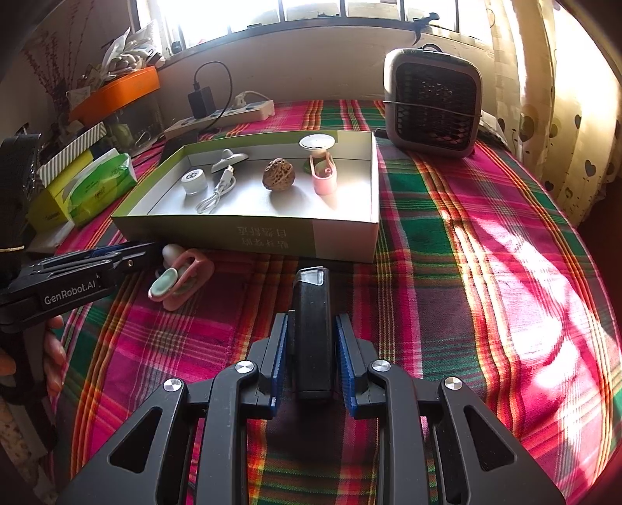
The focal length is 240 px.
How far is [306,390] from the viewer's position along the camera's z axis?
93 millimetres

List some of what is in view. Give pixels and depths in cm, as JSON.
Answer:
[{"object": "black lighter", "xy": [311, 326], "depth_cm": 10.5}]

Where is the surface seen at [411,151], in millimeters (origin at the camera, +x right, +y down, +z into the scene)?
(126, -134, 254)

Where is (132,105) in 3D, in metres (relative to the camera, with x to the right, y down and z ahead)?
(-0.445, -0.392, 0.379)

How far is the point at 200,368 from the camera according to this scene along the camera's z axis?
0.388 feet

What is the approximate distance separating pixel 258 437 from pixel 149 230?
7.06 inches

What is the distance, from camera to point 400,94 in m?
0.204

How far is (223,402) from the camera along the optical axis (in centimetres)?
6.0

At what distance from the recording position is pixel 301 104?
44.6 centimetres

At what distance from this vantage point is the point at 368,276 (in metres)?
0.147

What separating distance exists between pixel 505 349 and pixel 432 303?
60 mm

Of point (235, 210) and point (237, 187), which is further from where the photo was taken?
point (237, 187)

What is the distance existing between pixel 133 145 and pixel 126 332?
0.562m

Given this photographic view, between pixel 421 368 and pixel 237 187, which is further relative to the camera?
pixel 237 187

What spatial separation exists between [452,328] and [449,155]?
223 millimetres

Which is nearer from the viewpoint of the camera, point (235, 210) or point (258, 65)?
point (235, 210)

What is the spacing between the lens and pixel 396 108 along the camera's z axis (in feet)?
0.719

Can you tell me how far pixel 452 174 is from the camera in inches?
8.65
